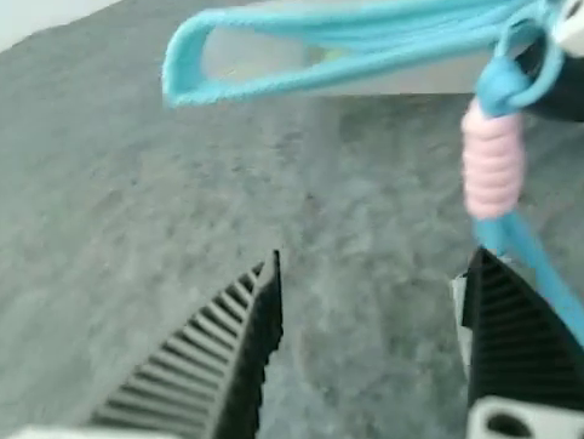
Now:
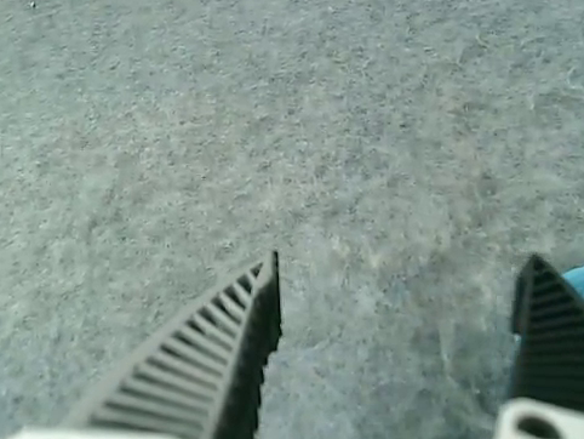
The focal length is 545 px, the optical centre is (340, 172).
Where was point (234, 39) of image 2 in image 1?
[70, 123]
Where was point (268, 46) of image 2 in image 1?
[104, 123]
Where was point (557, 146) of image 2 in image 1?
[366, 153]
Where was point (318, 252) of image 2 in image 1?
[184, 303]
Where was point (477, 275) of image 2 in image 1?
[321, 281]
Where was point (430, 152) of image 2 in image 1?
[266, 185]
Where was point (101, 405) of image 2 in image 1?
on the gripper
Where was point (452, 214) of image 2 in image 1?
[292, 235]
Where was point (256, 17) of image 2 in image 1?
[87, 97]
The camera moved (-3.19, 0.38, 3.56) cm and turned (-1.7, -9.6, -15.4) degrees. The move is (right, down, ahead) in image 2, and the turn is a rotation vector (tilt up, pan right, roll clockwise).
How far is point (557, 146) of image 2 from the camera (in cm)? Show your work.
In image 1: (366, 153)
Lens distortion: small
Corrected for the turn = (366, 153) rotated by (1.7, 9.6, 15.4) degrees = (465, 157)
Parallax in x = 465 - 557 = -92 px
Pixels from centre = 465 - 340 = 125 px
Depth = (focal length * move right - pixels from centre * move ahead) / parallax = (545 * (-3.19) - 125 * 3.56) / (-92) = (-1738.55 - 445) / (-92) = -2183.55 / (-92) = 23.7 cm
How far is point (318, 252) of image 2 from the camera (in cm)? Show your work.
In image 1: (184, 303)
Lens distortion: small
Corrected for the turn = (184, 303) rotated by (1.7, 9.6, 15.4) degrees = (253, 249)
Parallax in x = 253 - 318 = -65 px
Pixels from centre = 253 - 340 = -87 px
Depth = (focal length * move right - pixels from centre * move ahead) / parallax = (545 * (-3.19) - (-87) * 3.56) / (-65) = (-1738.55 - (-309.72)) / (-65) = -1428.83 / (-65) = 22.0 cm
